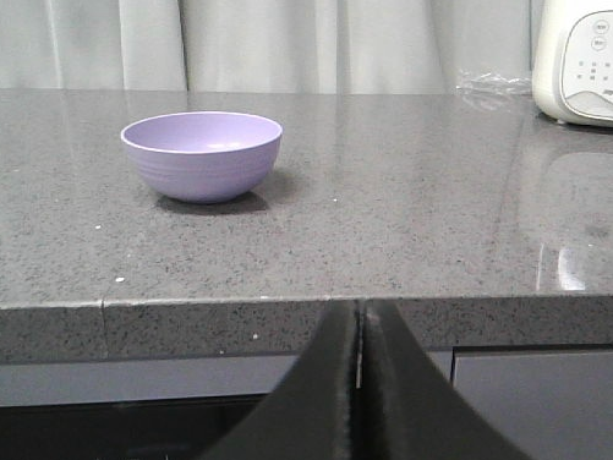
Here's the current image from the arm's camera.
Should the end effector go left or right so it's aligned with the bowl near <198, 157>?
left

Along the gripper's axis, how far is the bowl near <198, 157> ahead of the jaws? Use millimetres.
about 341 mm

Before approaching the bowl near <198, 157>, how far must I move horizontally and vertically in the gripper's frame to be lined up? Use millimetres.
left by 121 mm and down by 69 mm

